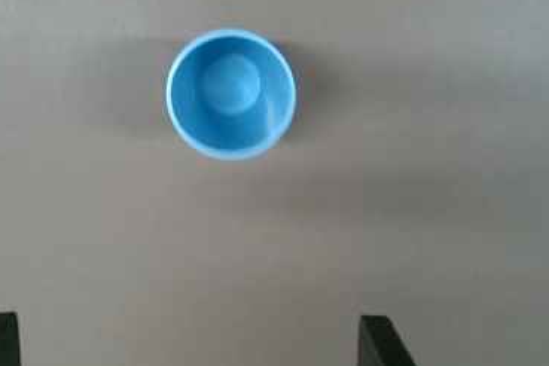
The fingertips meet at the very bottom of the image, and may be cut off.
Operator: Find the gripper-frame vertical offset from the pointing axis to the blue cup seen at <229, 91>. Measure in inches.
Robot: up by 2.7in
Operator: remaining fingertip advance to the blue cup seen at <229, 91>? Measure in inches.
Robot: 11.3in
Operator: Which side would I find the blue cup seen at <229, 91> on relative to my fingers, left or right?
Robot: right
